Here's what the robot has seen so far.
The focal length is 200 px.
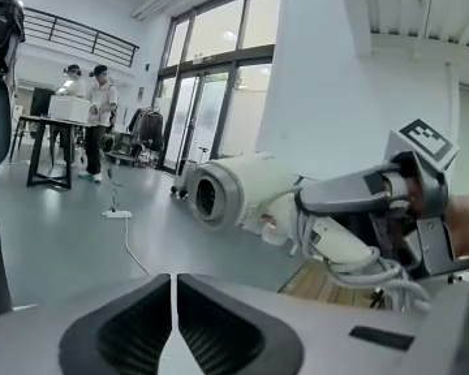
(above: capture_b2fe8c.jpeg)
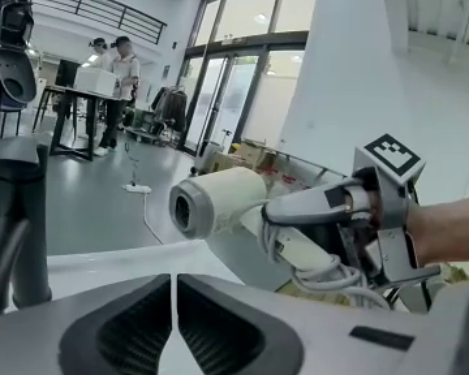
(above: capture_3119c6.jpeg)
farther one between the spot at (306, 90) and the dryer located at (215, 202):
The spot at (306, 90).
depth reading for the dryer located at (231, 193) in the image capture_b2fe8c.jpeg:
18 cm.
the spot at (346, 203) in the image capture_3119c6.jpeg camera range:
19 cm.
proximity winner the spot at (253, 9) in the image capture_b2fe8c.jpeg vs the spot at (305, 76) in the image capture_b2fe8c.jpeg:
The spot at (305, 76) in the image capture_b2fe8c.jpeg.
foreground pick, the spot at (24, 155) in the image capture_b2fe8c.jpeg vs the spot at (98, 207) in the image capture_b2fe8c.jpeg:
The spot at (98, 207) in the image capture_b2fe8c.jpeg.
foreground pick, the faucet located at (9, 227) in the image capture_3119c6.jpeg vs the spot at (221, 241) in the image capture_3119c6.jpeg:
The faucet located at (9, 227) in the image capture_3119c6.jpeg.
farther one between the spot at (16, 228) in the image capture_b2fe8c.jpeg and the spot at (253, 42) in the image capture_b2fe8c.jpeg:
The spot at (253, 42) in the image capture_b2fe8c.jpeg.
